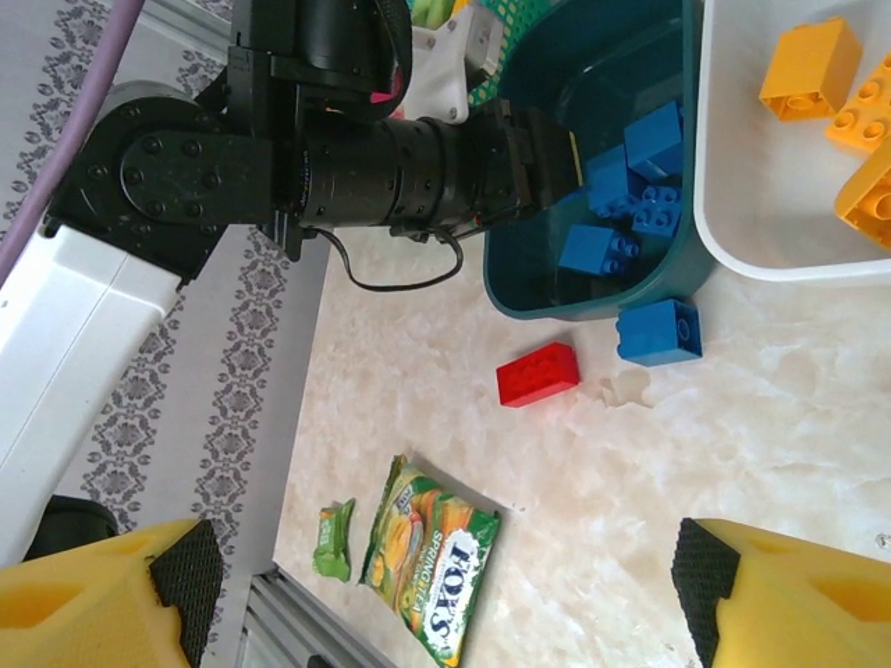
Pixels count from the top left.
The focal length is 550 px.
(1) If this photo were flipped upside down, would the orange-yellow lego seen at (865, 198) appear above the orange-yellow brick seen at (812, 73)? Return JSON.
Solution: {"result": "yes"}
(2) Nudging the orange-yellow brick seen at (812, 73) sideways with fingers on its left side in the camera's view: away from the gripper or toward the gripper? Return JSON.
Solution: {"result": "away from the gripper"}
(3) Which way should the orange-yellow brick seen at (812, 73) slide to reach the nearer side edge of the photo, right or left? Return JSON.
Solution: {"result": "right"}
